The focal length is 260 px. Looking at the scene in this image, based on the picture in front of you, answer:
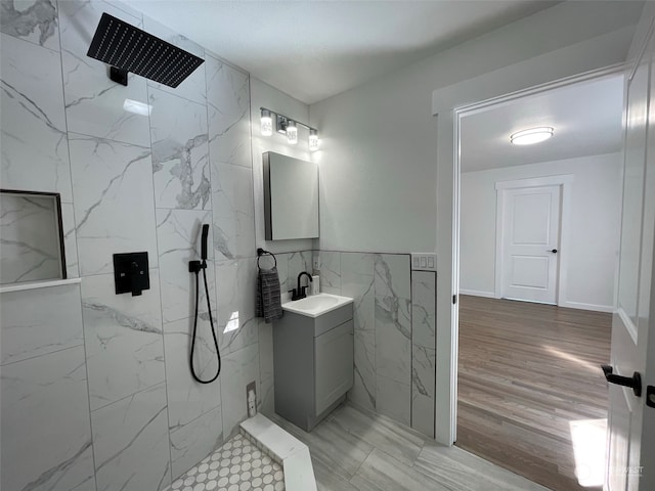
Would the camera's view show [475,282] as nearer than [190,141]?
No

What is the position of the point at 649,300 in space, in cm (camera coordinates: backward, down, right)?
(-69, 14, 84)

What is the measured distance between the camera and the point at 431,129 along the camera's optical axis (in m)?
1.73

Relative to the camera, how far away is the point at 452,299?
171cm

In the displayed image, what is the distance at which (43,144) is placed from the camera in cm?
110

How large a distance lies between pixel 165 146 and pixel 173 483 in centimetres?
190

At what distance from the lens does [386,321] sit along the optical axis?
200cm

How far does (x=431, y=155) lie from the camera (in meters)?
1.75

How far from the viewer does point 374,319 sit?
6.77 ft

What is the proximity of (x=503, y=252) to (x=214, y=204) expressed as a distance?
5.38m

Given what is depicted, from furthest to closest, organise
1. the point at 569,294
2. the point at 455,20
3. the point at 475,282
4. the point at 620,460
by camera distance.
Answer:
the point at 475,282, the point at 569,294, the point at 455,20, the point at 620,460

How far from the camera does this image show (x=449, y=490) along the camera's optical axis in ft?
4.80

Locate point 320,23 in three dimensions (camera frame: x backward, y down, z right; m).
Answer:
(-1.44, -1.22, -0.04)

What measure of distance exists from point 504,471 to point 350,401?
3.55 feet

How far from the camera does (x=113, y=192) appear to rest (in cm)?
129

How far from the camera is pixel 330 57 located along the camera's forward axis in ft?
5.70

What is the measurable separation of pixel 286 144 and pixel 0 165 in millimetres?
1541

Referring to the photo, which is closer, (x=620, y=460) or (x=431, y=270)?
(x=620, y=460)

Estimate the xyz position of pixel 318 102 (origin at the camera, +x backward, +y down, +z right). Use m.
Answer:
(-2.32, -1.25, -0.08)

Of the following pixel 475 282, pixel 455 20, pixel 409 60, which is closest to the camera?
pixel 455 20

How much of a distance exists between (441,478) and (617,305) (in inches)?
51.5

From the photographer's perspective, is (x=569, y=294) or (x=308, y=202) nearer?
(x=308, y=202)

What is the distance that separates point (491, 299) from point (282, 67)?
5402 mm
